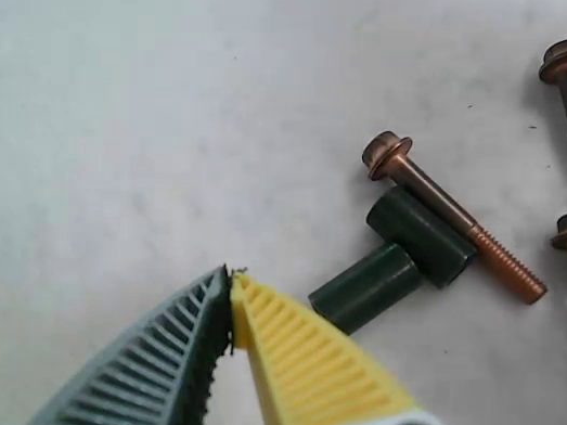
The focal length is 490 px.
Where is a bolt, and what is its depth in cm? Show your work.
Position in the image: (385, 158)
Edges: (372, 140), (533, 301)
Span in pixels = √((533 − 372)² + (301 − 140)²) = 228 px
Real span ≈ 7.9 cm
Distance = focal length × real span / span in pixels = 490 × 7.9 / 228 = 17.0 cm
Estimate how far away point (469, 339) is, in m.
0.167
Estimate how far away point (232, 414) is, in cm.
17.2
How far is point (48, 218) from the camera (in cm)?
22.0
